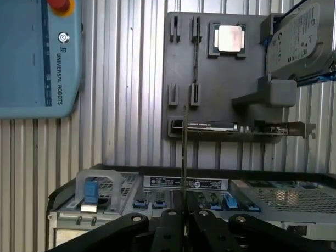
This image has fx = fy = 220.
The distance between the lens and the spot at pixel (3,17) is 34 cm.
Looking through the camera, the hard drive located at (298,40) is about 28 cm away.
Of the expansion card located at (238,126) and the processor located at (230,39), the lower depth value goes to the expansion card.
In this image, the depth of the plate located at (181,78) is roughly 37 cm.
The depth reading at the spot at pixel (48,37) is 33 cm.
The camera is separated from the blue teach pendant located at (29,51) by 34 cm.
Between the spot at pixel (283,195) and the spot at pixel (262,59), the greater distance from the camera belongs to the spot at pixel (262,59).
